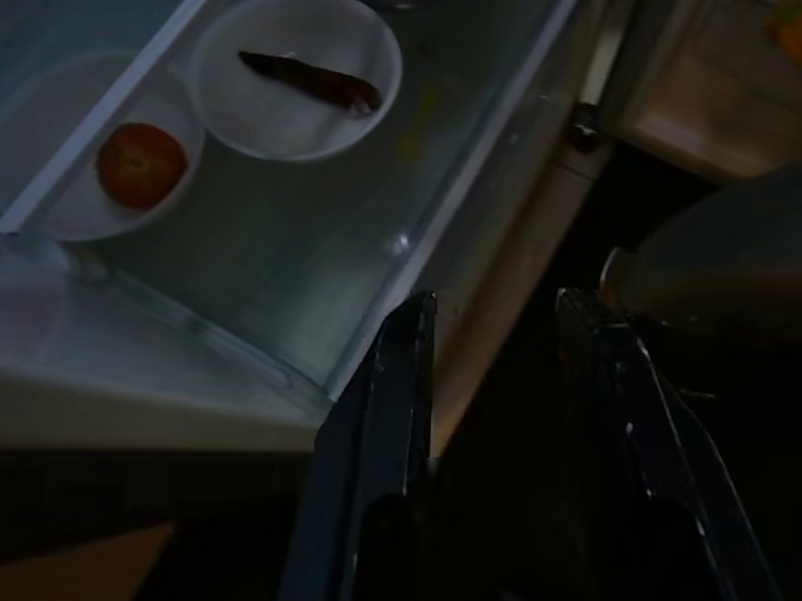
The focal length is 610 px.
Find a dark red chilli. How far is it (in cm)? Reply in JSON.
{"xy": [295, 74], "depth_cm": 44.0}
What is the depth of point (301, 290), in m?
0.414
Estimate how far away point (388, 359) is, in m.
0.084
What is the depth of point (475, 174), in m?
0.431
